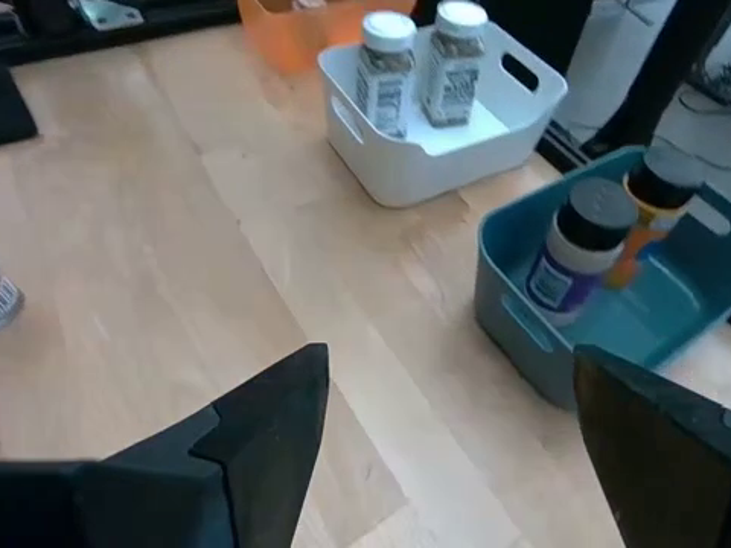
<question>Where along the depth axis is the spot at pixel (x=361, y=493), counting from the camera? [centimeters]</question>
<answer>roughly 29.5 centimeters</answer>
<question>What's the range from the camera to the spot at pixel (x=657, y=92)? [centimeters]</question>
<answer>roughly 149.6 centimeters</answer>
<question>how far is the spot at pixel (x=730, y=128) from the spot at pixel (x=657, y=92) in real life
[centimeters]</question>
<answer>roughly 77.9 centimeters</answer>
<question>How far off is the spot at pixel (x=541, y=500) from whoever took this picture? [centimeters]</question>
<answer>roughly 29.5 centimeters</answer>
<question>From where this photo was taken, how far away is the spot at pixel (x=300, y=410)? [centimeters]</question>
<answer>roughly 8.7 centimeters</answer>
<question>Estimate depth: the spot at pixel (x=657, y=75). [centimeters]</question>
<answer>roughly 146.3 centimeters</answer>
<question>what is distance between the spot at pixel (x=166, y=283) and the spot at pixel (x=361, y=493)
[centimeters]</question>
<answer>roughly 20.8 centimeters</answer>
